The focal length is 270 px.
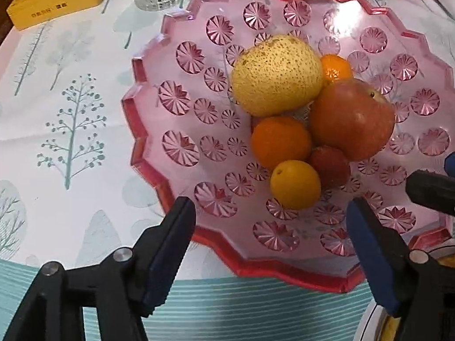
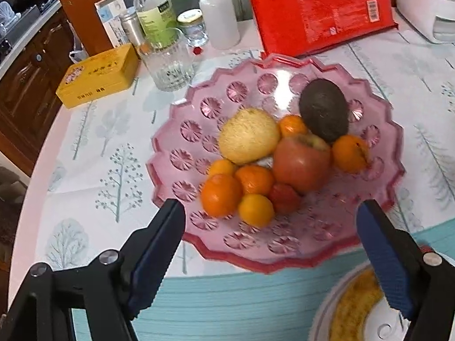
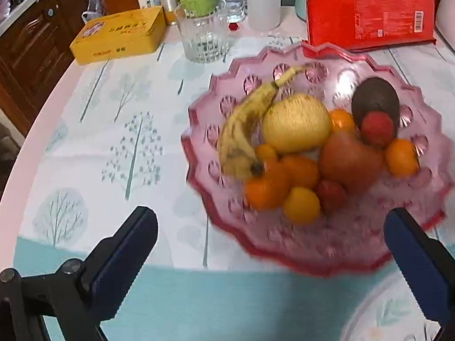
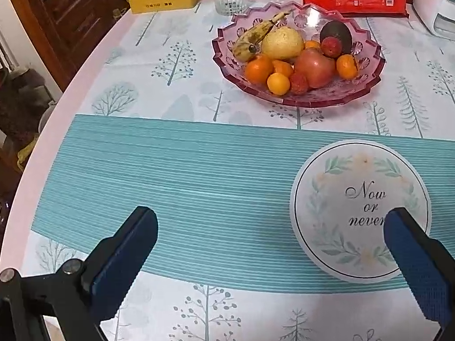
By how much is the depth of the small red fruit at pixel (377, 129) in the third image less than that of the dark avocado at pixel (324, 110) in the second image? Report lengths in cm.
4.7 cm.

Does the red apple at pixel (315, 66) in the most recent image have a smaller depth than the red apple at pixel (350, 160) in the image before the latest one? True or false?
False.

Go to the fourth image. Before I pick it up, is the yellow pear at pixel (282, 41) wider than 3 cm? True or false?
True.

